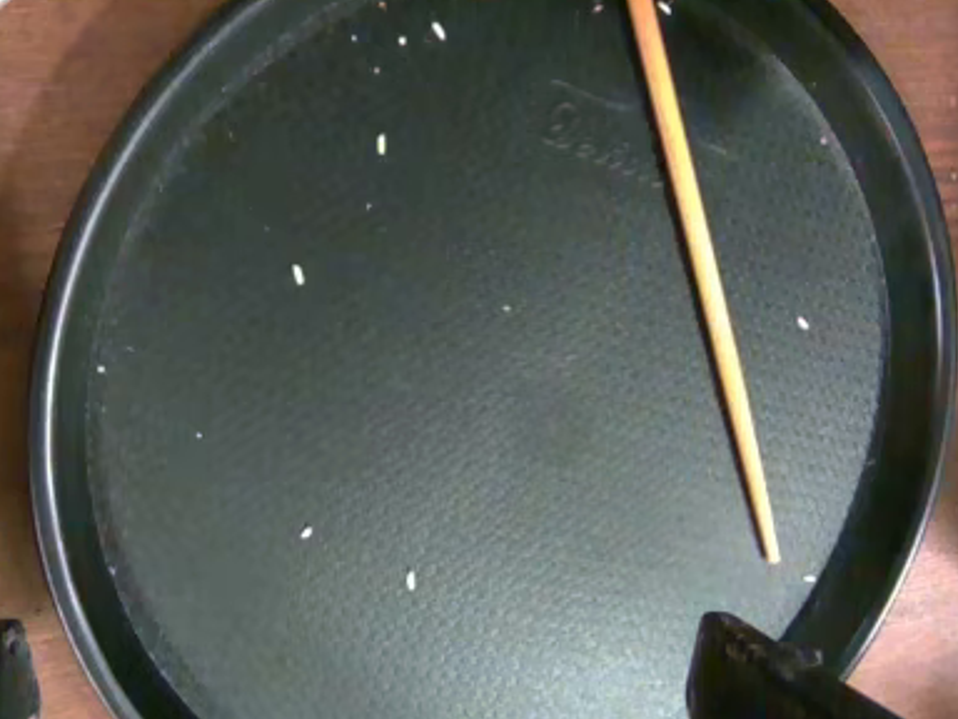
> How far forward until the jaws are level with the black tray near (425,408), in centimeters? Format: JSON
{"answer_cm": 18.6}
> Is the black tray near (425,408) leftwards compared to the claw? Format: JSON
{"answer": false}
